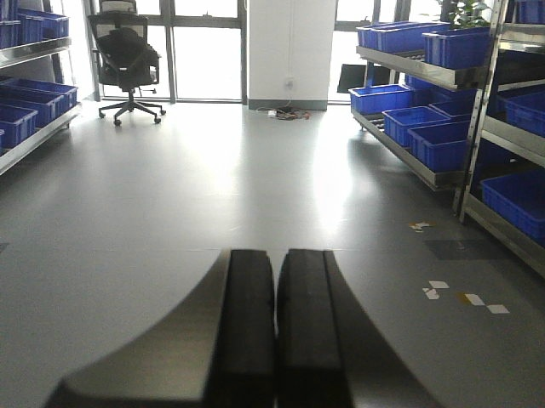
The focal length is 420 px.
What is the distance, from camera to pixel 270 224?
216.4 centimetres

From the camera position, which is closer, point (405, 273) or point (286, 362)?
point (286, 362)

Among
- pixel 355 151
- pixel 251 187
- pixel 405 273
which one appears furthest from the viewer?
pixel 355 151

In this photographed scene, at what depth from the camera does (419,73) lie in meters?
2.484

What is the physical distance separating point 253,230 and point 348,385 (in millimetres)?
2054

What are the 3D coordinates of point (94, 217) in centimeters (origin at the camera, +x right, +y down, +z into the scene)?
(-88.0, 16.9, 221.1)

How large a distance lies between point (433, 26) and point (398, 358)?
11.032ft

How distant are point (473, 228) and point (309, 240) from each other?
86.0cm

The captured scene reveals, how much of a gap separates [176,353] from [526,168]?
2654 mm

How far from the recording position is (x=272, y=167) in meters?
2.992

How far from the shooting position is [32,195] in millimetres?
2456

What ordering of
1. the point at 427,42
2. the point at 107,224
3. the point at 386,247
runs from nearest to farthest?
the point at 386,247
the point at 107,224
the point at 427,42

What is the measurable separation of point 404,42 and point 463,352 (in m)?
2.293

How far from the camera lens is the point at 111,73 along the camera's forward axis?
3986mm

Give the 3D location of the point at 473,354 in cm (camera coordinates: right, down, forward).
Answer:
(67.2, 54.6, 135.9)

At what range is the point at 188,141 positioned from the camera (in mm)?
3539

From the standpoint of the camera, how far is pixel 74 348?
53.39 inches

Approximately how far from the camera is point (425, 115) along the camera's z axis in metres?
2.992

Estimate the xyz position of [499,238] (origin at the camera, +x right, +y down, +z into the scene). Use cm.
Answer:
(106.0, 24.0, 190.3)

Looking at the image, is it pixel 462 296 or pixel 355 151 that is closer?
pixel 462 296

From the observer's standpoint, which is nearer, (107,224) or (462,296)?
(462,296)

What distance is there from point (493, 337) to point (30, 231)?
2028 mm

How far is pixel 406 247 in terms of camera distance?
198.0cm
